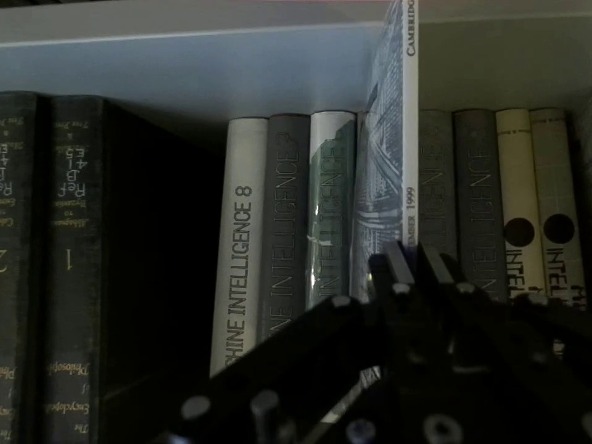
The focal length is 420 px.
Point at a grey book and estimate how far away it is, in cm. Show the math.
Location: (480, 205)
Endpoints: (457, 207), (501, 204)
Size in the image = sqrt((501 - 457)**2 + (207 - 204)**2) = 44 px
True size ~ 3.6 cm
Distance = focal length * true size / size in the image = 420 * 3.6 / 44 = 34.4 cm
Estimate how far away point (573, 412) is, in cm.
7.3
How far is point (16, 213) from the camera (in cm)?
31.0
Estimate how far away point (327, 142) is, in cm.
35.7
